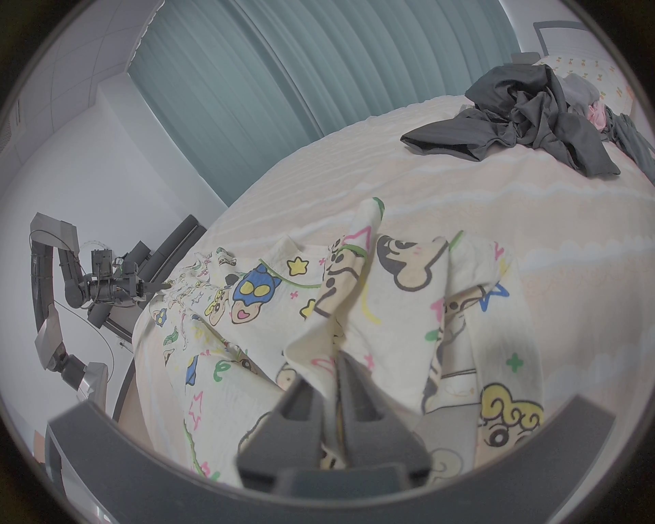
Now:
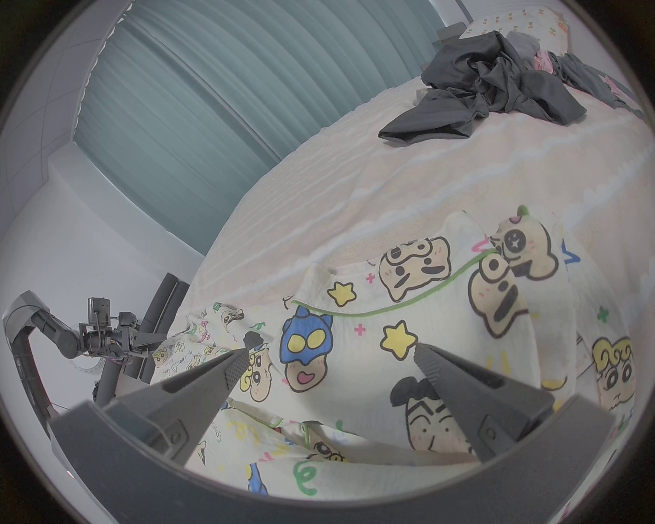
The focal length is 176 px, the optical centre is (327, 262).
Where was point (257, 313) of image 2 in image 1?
[245, 263]
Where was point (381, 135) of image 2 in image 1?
[403, 139]
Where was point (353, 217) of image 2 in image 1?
[347, 205]
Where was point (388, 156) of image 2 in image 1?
[402, 160]
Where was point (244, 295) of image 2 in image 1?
[245, 247]
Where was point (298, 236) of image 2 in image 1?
[303, 209]
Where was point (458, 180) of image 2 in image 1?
[441, 196]
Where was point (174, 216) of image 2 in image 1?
[209, 164]
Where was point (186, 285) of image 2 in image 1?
[204, 229]
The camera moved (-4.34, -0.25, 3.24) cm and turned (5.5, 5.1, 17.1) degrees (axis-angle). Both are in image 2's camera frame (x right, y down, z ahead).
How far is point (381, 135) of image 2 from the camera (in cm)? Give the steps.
In image 1: (403, 139)
Lens distortion: too large to triangulate
Depth ~ 23.5 cm
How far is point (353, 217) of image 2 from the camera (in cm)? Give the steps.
In image 1: (347, 205)
Lens distortion: small
Corrected for the turn = (347, 205) rotated by (-5.5, -5.1, -17.1) degrees = (317, 222)
Shift in x = 317 - 353 = -36 px
Pixels from centre = 317 - 327 = -10 px
Depth = (focal length * move right - pixels from centre * move ahead) / shift = (176 * (-4.34) - (-10) * 3.24) / (-36) = (-763.84 - (-32.4)) / (-36) = -731.44 / (-36) = 20.3 cm
